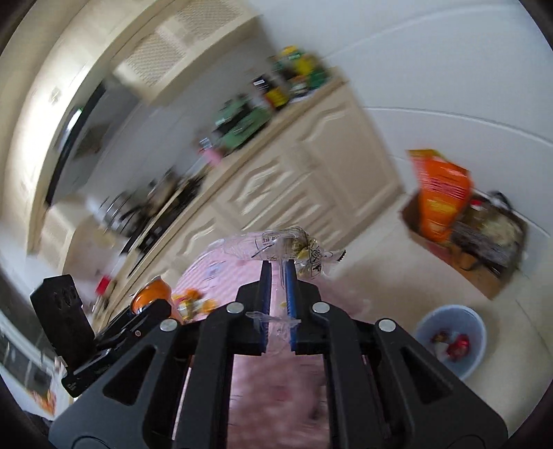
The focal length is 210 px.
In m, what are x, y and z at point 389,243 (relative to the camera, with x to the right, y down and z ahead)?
(0.602, 0.105, 1.032)

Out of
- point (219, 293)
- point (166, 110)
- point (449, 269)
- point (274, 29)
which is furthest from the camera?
point (166, 110)

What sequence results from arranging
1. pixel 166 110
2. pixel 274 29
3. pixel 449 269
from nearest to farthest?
pixel 449 269, pixel 274 29, pixel 166 110

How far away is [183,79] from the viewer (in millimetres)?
931

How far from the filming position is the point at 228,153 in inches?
46.53

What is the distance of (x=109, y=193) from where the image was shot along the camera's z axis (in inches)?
51.14

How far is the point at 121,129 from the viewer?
111.6 cm

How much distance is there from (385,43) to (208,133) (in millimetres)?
1178

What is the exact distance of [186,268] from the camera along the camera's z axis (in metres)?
1.06

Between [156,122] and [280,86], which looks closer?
[280,86]

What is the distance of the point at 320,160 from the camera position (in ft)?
3.06

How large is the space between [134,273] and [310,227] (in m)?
1.03

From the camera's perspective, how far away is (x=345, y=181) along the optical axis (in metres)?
1.01

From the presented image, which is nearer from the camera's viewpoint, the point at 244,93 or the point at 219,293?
the point at 219,293

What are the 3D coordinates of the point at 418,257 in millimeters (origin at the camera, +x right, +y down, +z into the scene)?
(678, 167, 860)

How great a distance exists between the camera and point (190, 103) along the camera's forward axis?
1159 millimetres

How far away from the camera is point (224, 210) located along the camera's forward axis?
0.96 meters

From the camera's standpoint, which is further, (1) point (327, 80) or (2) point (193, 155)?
(2) point (193, 155)

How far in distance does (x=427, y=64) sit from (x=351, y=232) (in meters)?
0.96

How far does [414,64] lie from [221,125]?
2.741ft

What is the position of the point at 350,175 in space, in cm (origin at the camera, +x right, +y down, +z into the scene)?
(36.7, -24.2, 99.9)

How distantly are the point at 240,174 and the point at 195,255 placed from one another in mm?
477

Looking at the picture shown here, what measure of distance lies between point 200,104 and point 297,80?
699mm
